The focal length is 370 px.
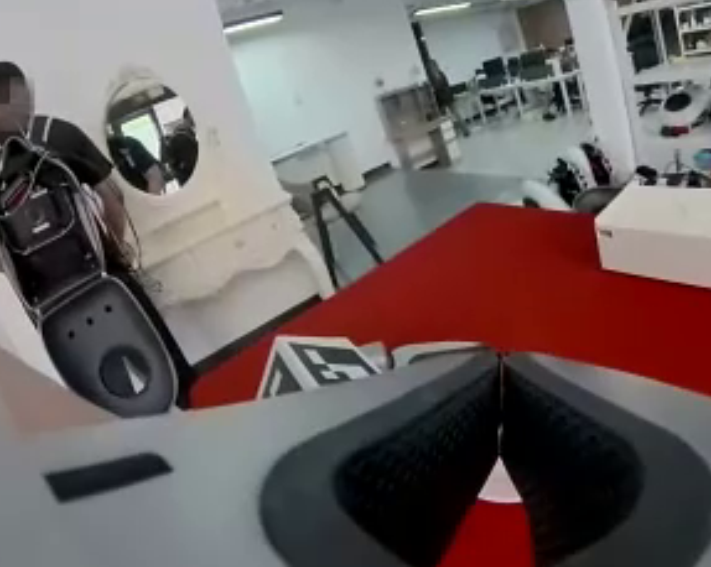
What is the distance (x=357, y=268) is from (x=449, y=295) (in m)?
2.437

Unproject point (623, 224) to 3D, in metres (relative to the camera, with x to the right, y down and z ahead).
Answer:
(0.328, -0.061, 0.383)

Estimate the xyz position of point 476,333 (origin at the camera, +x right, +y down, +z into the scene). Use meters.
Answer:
(0.157, 0.071, 0.498)

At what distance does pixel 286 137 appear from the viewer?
4843 mm

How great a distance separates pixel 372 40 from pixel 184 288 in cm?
438.6

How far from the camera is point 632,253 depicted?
38.9 cm

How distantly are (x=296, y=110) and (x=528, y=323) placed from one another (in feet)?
16.285

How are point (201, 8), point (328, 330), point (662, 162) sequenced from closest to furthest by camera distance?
point (328, 330) < point (201, 8) < point (662, 162)

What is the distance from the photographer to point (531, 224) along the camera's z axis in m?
0.665

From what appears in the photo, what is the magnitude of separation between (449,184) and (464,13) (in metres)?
3.053

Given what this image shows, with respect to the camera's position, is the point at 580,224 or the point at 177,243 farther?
the point at 177,243

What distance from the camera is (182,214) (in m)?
1.947

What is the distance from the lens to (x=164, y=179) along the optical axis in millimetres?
1907

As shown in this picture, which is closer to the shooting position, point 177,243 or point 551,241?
point 551,241

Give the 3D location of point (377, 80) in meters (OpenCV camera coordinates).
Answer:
(0.153, -2.755, 4.796)

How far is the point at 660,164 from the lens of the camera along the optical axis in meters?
1.981

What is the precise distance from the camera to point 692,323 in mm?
303

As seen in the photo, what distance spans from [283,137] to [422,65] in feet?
7.267

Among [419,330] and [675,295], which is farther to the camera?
[419,330]

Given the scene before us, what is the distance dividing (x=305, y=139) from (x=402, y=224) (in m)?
2.273

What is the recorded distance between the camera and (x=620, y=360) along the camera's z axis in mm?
335

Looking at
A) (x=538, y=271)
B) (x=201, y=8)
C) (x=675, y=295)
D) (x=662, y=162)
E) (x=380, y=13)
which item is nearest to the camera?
(x=675, y=295)

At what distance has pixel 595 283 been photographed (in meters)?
0.441
